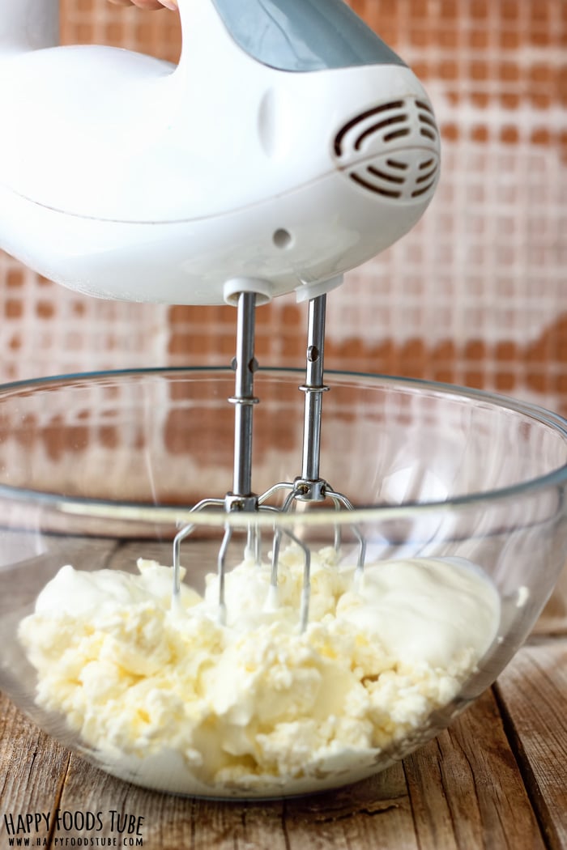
- How long does the crumbled white cheese measure from end to end?
[A] 287 mm
[B] 160 mm
- B
- Judging by the image, how wide do you think the mixer vent slot at (391,150) is?
[A] 23 mm
[B] 36 mm
- B
